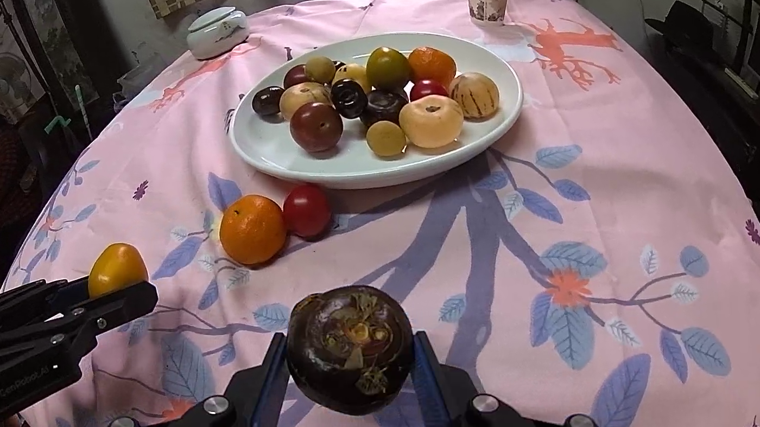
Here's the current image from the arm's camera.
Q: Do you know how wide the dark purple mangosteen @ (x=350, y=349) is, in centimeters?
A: About 4.3 centimeters.
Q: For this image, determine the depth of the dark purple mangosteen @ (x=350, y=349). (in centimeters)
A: About 10.2 centimeters.
